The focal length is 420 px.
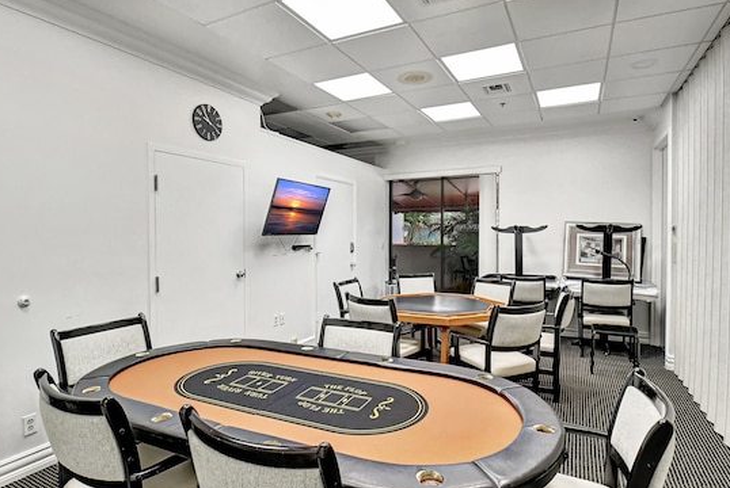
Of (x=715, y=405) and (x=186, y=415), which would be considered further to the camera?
(x=715, y=405)

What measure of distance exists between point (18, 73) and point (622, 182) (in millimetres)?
6585

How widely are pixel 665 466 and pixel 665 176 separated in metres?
5.41

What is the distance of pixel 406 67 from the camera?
3802 mm

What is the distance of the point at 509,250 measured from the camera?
6526 millimetres

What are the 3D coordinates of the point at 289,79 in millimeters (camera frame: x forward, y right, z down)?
(4211, -754, -1655)

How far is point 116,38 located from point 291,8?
4.65ft

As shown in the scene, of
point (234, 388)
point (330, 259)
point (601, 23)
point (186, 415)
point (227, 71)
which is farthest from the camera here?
point (330, 259)

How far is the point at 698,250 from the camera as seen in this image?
3544 millimetres

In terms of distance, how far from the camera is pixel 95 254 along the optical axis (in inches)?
121

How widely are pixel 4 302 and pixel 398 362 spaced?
7.88 ft

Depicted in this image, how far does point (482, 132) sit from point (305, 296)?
3653 mm

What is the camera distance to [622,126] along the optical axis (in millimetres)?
5771

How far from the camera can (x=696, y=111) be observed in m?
3.69

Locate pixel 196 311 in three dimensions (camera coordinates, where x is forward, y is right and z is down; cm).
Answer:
(387, -155, 62)

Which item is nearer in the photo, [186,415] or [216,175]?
[186,415]

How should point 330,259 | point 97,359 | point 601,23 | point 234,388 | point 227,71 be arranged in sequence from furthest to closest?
point 330,259, point 227,71, point 601,23, point 97,359, point 234,388

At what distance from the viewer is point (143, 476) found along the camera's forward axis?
140 centimetres

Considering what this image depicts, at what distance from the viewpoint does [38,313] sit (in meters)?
2.74

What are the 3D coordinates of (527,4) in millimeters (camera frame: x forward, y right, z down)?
(2749, 1075, -1586)

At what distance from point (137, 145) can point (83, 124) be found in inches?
16.7

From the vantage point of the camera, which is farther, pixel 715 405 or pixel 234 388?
pixel 715 405

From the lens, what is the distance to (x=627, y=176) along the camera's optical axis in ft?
19.0
